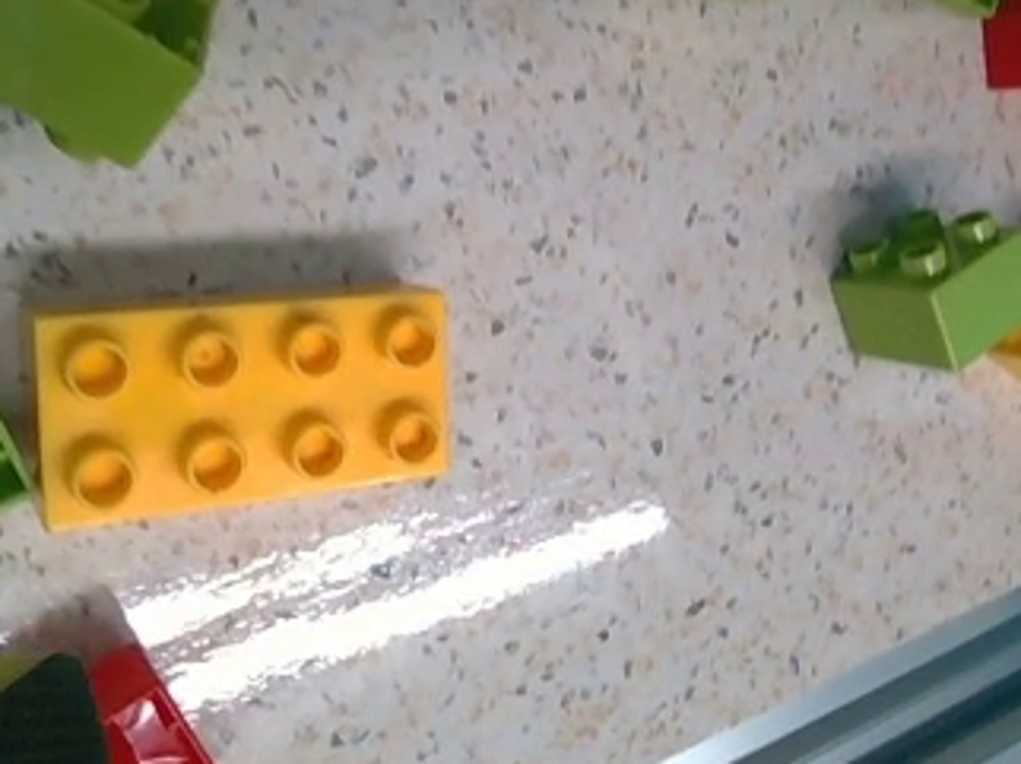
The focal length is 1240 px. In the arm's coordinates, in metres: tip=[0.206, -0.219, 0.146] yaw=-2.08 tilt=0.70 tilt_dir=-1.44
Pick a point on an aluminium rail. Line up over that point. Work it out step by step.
Aluminium rail: at (943, 752)
Spot straight below the gripper: (231, 450)
Offset right in the image ~ 0.187 m
Offset up in the image ~ -0.107 m
Image right, in the arm's axes = (cos(yaw), sin(yaw)) = (cos(-2.08), sin(-2.08)) = (-0.487, -0.873)
Image up, in the arm's axes = (-sin(yaw), cos(yaw)) = (0.873, -0.487)
Move = offset right * image right + offset up * image up = 0.187 * (-0.487, -0.873) + (-0.107) * (0.873, -0.487) = (-0.184, -0.111) m
Goal = tip + move = (0.206, -0.219) + (-0.184, -0.111) = (0.022, -0.330) m
Length of the move = sqrt((-0.184)**2 + (-0.111)**2) = 0.215 m
Already lined up (within 0.02 m)? 0.215 >= 0.02, so no
